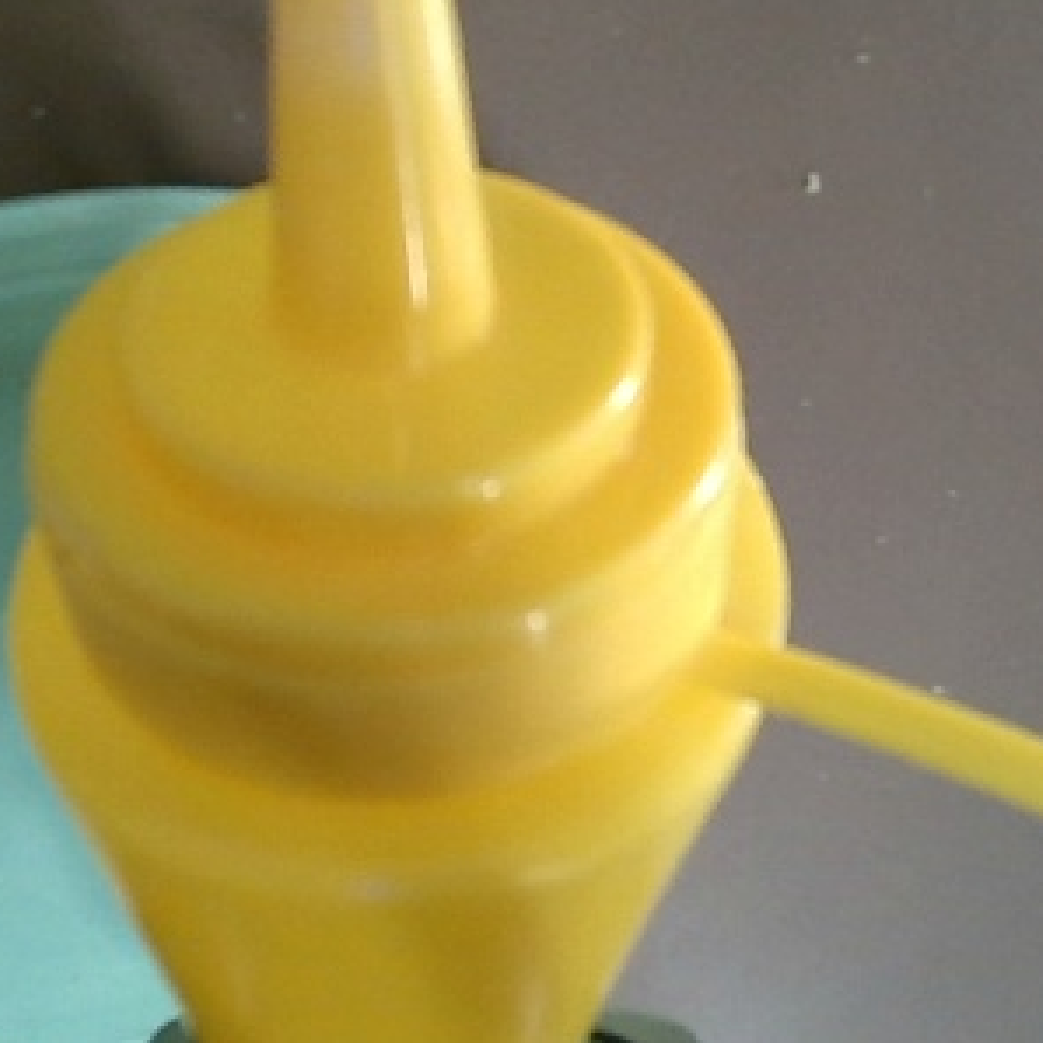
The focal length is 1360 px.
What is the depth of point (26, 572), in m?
0.131
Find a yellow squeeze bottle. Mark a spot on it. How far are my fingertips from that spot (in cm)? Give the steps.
Where the fingertips would meet: at (454, 960), depth ~ 16.4 cm
Yellow squeeze bottle: at (400, 505), depth ~ 11.7 cm
Forward = object depth - fingertip depth = 11.7 - 16.4 = -4.7 cm
Right of the fingertips ~ -0.2 cm
Down from the fingertips ~ -5.6 cm
Distance = sqrt(forward**2 + right**2 + down**2) = sqrt((-4.7)**2 + (-0.2)**2 + (-5.6)**2) = 7.3 cm
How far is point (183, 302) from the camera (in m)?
0.128
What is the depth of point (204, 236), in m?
0.133
